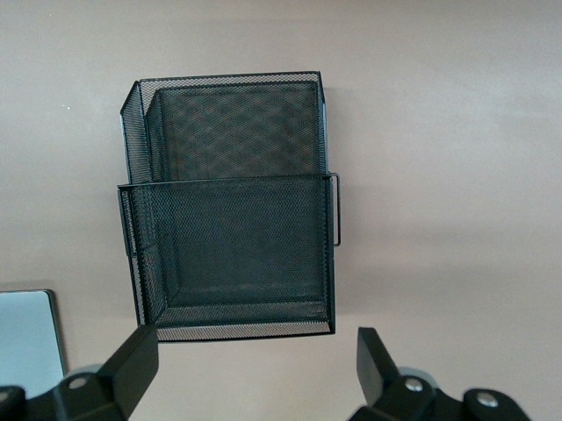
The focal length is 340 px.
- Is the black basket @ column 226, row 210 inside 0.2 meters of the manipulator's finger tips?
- no
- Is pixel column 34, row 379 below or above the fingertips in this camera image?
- below
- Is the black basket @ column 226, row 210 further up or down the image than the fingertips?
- up
